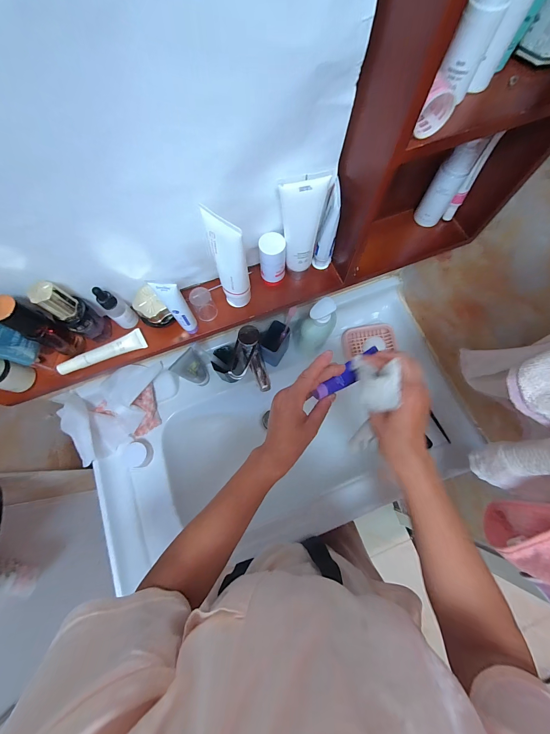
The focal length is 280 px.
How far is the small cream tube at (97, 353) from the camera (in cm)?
40.3
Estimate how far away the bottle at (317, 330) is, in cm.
59.7
